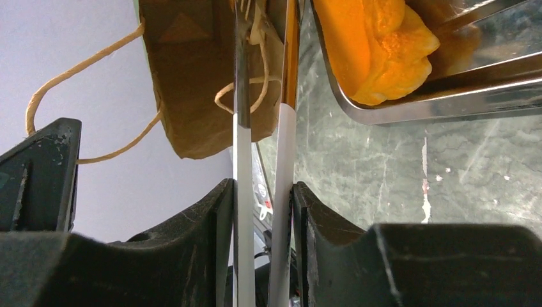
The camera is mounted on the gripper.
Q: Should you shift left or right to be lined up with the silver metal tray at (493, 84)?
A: right
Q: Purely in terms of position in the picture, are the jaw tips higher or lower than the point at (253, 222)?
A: higher
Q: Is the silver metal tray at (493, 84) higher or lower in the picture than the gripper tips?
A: higher
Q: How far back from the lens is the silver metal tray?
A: approximately 11.6 cm
